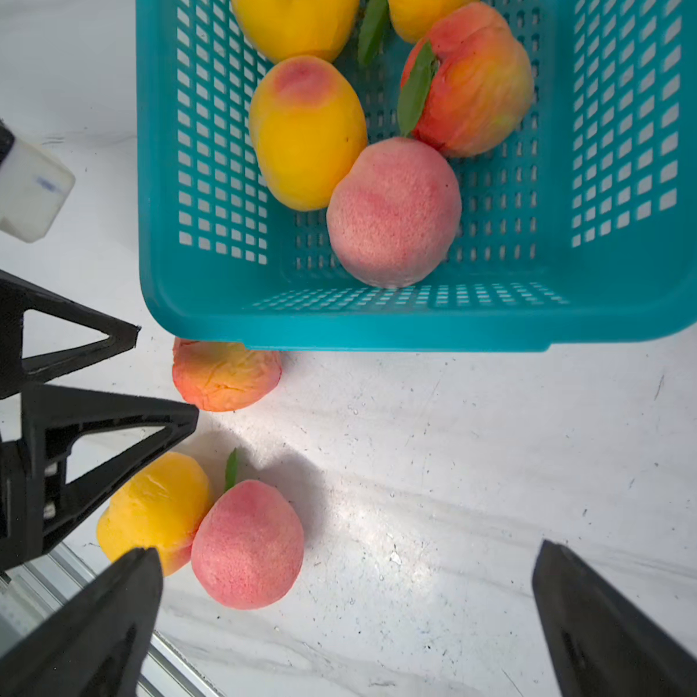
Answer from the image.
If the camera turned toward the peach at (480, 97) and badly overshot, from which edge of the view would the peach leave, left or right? Left
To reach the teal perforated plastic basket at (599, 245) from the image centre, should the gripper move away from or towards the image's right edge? Towards
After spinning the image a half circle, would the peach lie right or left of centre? Left
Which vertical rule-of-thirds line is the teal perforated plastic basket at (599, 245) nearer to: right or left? Right
